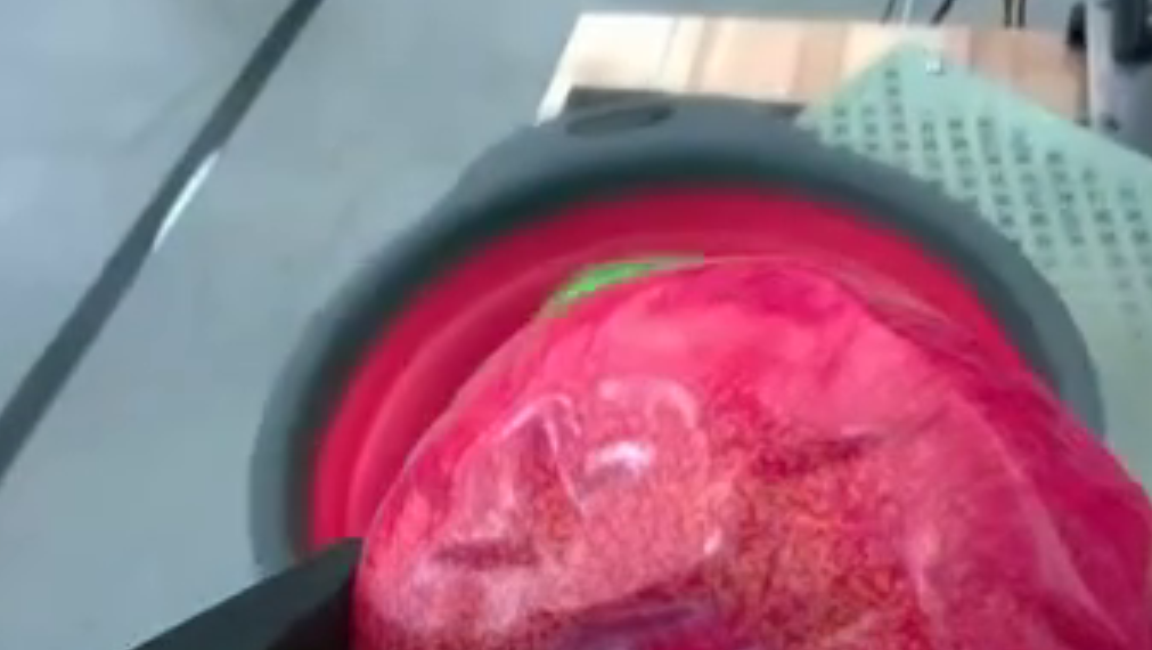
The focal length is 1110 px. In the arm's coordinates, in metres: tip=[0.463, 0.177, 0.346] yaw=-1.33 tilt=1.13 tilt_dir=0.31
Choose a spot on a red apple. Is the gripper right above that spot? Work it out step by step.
Red apple: at (774, 641)
Where the gripper would land: (761, 589)
Offset right in the picture ≈ 0.002 m
Offset up in the picture ≈ -0.021 m
Picture right, in the arm's axes = (cos(yaw), sin(yaw)) = (cos(-1.33), sin(-1.33)) = (0.238, -0.971)
Picture up, in the arm's axes = (-sin(yaw), cos(yaw)) = (0.971, 0.238)
Move = offset right * picture right + offset up * picture up = 0.002 * (0.238, -0.971) + (-0.021) * (0.971, 0.238) = (-0.020, -0.007) m
Goal = tip + move = (0.463, 0.177) + (-0.020, -0.007) = (0.443, 0.170) m
Length of the move = sqrt((-0.020)^2 + (-0.007)^2) = 0.021 m
Lined up (within 0.02 m)? 0.021 >= 0.02, so no
